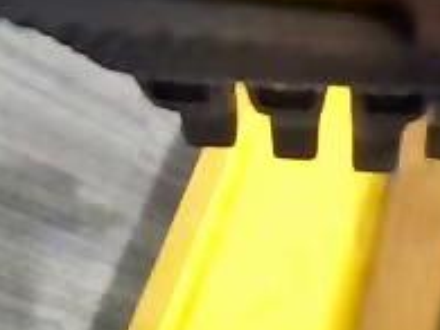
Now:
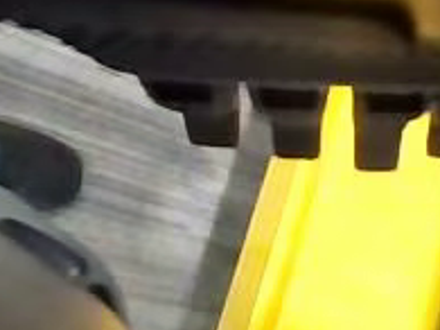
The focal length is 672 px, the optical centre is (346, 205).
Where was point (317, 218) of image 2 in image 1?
[194, 324]
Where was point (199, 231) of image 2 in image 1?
out of view
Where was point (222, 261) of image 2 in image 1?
out of view
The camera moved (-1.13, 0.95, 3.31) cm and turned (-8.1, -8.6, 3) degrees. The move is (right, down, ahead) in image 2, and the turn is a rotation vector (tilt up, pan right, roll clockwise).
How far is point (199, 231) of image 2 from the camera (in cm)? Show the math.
In image 1: out of view, so can't triangulate
Estimated depth ≈ 64.1 cm
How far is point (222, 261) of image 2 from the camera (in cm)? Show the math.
In image 1: out of view, so can't triangulate
Estimated depth ≈ 65.5 cm
